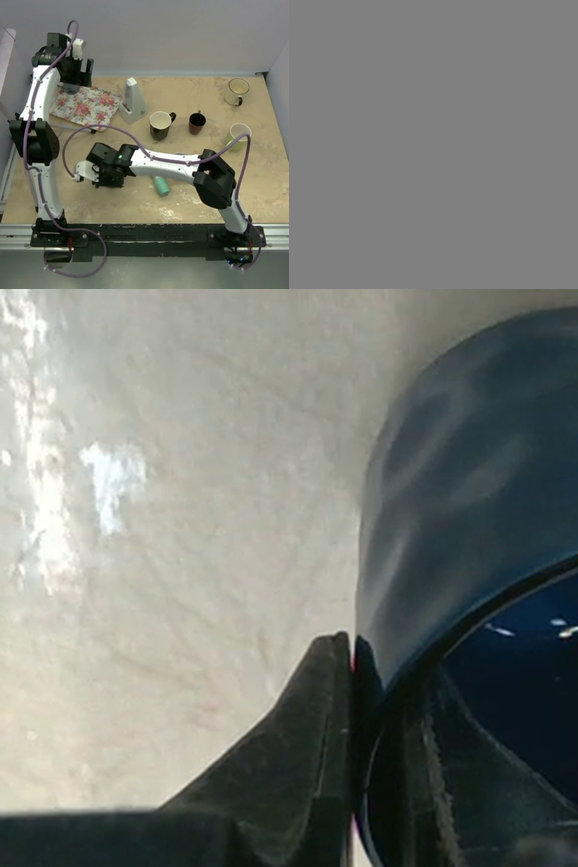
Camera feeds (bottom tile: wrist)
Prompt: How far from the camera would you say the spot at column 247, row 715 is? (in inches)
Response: about 9.0in

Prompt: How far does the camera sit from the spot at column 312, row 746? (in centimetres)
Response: about 9.7cm

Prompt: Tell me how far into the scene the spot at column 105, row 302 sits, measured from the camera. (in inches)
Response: about 7.0in

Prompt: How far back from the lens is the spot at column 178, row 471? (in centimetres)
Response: about 19.6cm

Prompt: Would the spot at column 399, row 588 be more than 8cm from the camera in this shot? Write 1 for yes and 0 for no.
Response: 1

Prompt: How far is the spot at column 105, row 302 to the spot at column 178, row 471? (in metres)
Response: about 0.037m

